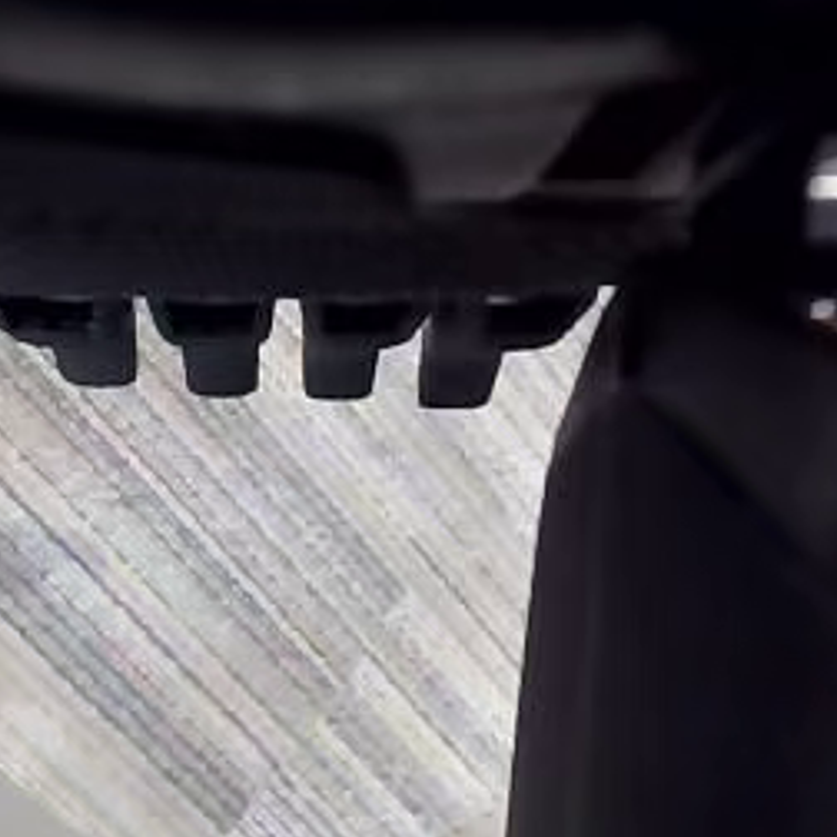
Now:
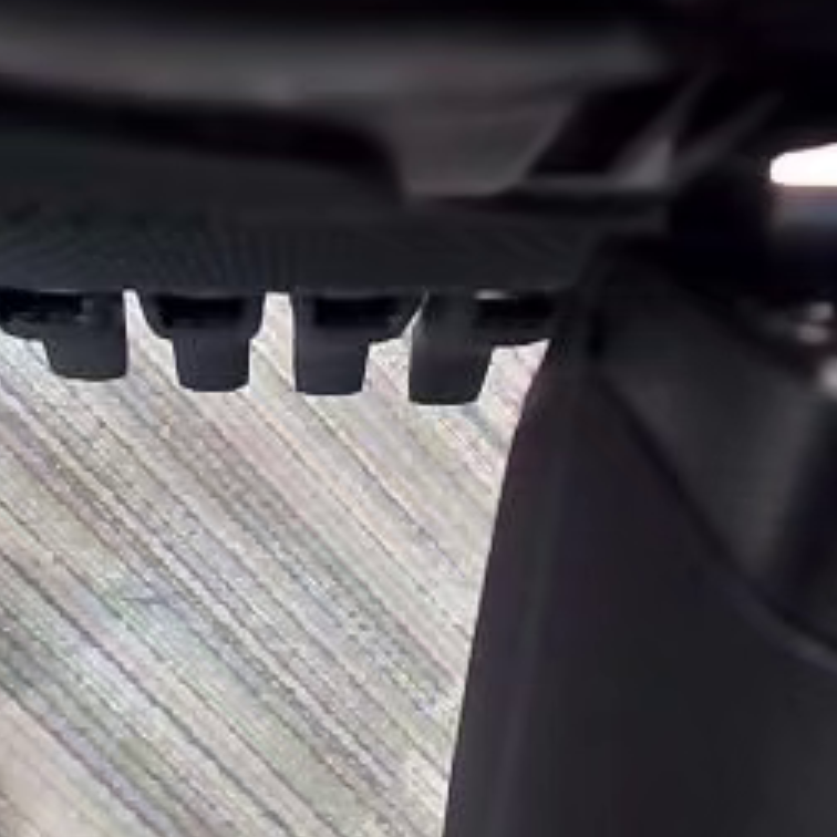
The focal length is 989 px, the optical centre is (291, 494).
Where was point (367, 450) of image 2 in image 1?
hidden
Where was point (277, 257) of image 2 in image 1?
on the gripper
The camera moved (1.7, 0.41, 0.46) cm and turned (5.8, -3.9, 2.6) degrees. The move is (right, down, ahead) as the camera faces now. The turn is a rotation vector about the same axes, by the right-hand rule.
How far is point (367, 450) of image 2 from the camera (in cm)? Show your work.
Match in image 1: hidden, so can't triangulate
Estimated depth ≈ 50.4 cm
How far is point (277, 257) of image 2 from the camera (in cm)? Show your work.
Match in image 1: it moves with the camera, so can't triangulate
Estimated depth ≈ 6.8 cm
